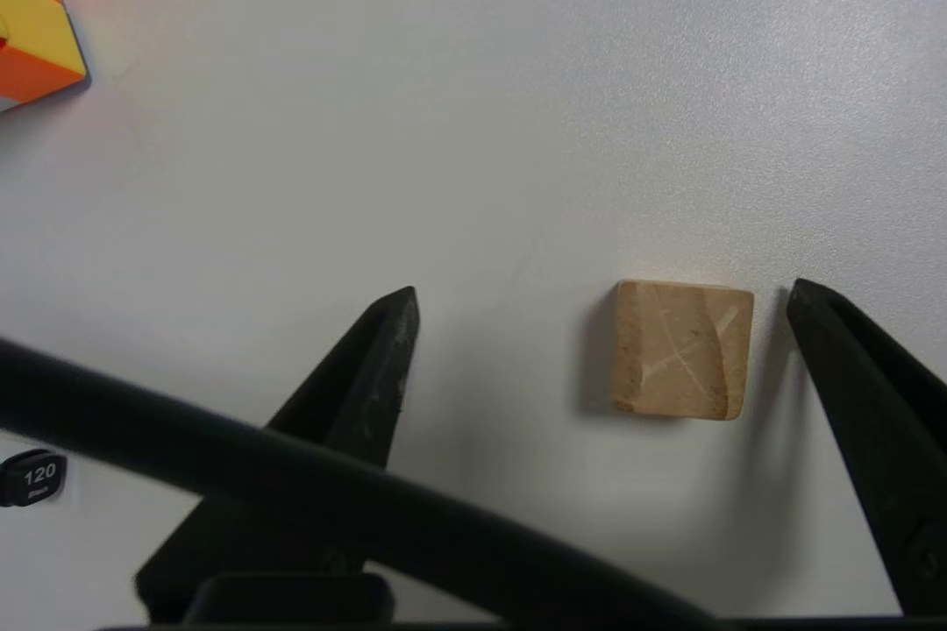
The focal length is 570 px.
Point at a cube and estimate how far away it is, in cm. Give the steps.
Position in the image: (682, 348)
Endpoints: (613, 345), (748, 355)
Size in the image = √((748 − 613)² + (355 − 345)²) = 135 px
Real size ≈ 2.6 cm
Distance from the camera = focal length × real size / size in the image = 570 × 2.6 / 135 = 11.0 cm
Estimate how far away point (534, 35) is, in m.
0.12
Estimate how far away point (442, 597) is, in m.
0.14
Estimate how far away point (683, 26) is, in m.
0.12
